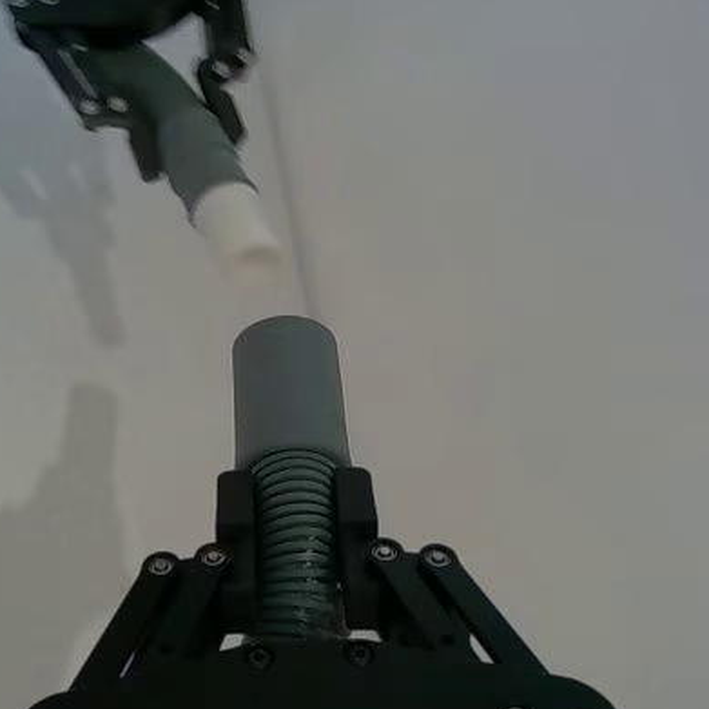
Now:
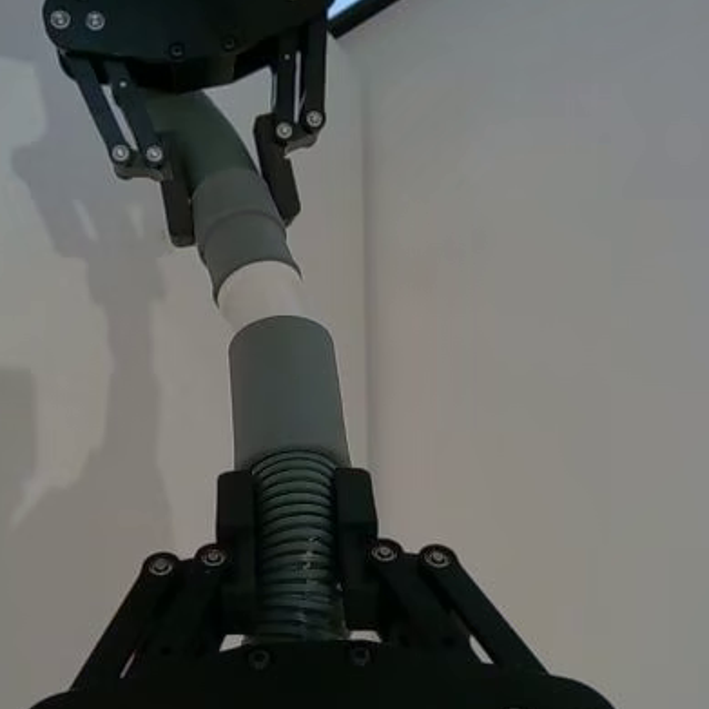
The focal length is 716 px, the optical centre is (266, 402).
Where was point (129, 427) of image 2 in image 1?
[113, 365]
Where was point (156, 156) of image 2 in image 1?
[121, 106]
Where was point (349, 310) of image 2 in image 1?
[279, 239]
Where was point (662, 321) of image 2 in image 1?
[553, 201]
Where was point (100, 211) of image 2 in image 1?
[46, 176]
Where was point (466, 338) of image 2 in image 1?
[387, 247]
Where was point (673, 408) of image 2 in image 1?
[573, 274]
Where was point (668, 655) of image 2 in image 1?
[599, 478]
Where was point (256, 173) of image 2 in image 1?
[205, 108]
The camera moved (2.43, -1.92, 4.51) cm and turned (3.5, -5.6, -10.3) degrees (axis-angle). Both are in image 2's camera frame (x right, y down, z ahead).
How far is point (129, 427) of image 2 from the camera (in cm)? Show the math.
Same point in image 1: (113, 365)
Lens distortion: small
Without the rotation = (113, 365) rotated by (-3.5, 5.6, 10.3) degrees = (190, 389)
Shift in x = 190 − 129 = 61 px
Pixels from centre = 190 − 266 = -76 px
Depth = (focal length × move right − pixels from centre × move ahead) / shift = (716 × 2.43 − (-76) × 4.51) / 61 = (1739.88 − (-342.76)) / 61 = 2082.64 / 61 = 34.1 cm
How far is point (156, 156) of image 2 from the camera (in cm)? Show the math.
Same point in image 1: (121, 106)
Lens distortion: small
Without the rotation = (121, 106) rotated by (-3.5, 5.6, 10.3) degrees = (244, 145)
Shift in x = 244 − 156 = 88 px
Pixels from centre = 244 − 266 = -22 px
Depth = (focal length × move right − pixels from centre × move ahead) / shift = (716 × 2.43 − (-22) × 4.51) / 88 = (1739.88 − (-99.22)) / 88 = 1839.1 / 88 = 20.9 cm
